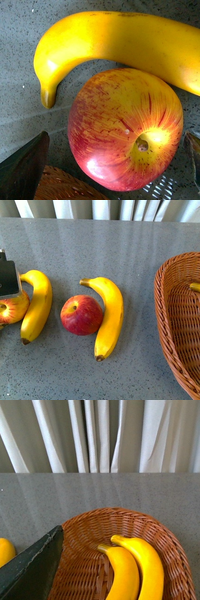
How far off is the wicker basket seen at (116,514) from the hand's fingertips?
10.6 in

